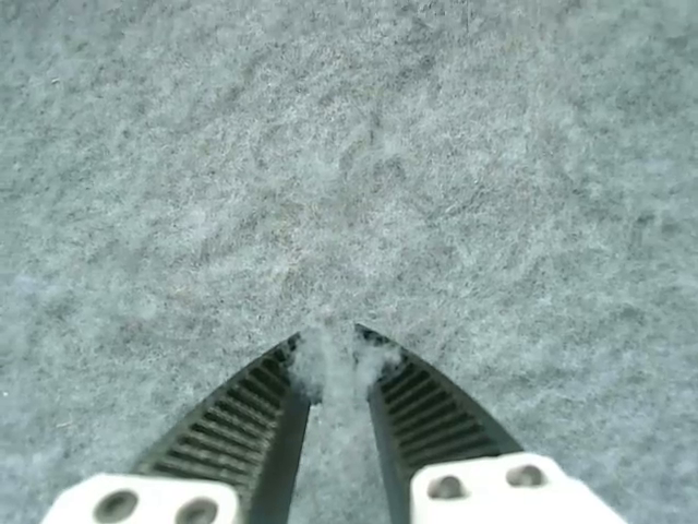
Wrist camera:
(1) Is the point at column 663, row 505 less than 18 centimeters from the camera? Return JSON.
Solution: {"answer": true}
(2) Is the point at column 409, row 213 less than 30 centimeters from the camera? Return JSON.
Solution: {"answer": true}
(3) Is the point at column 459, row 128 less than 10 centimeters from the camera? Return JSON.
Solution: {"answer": false}
